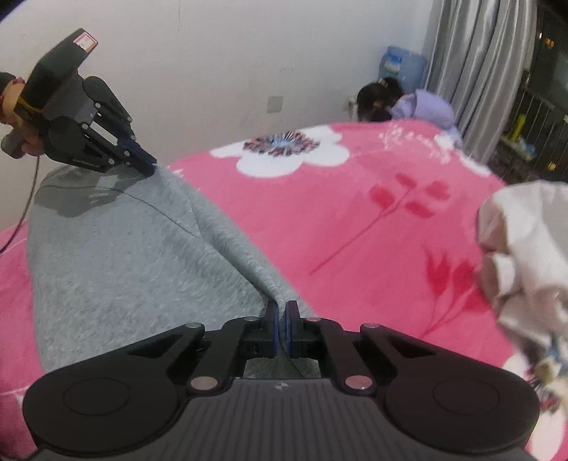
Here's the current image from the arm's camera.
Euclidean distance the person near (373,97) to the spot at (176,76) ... 810mm.
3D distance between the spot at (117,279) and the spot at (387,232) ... 291mm.
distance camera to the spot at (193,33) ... 709mm.
